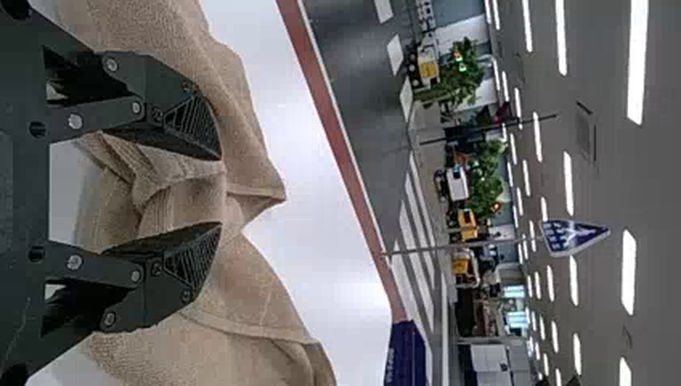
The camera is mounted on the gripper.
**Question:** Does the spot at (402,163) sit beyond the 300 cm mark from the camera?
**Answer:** Yes.

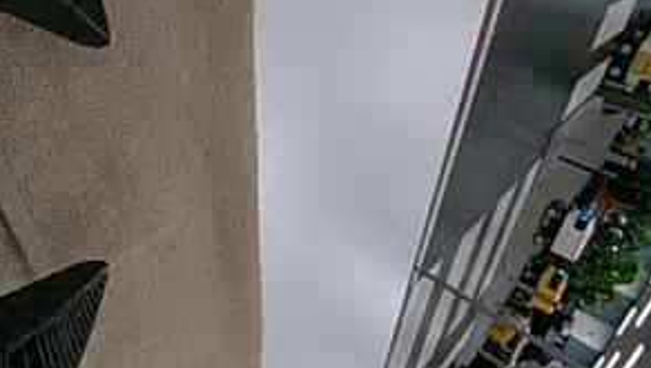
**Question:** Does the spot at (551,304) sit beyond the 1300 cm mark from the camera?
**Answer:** No.

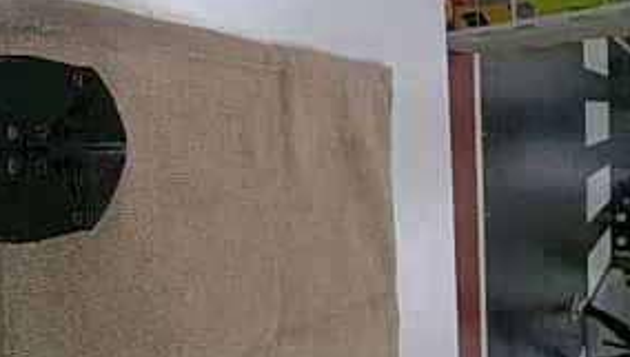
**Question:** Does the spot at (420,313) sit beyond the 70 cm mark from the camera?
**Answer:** No.

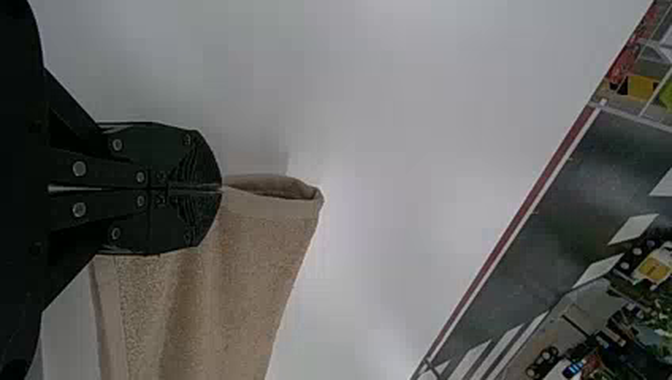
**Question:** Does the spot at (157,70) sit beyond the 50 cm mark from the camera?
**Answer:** No.

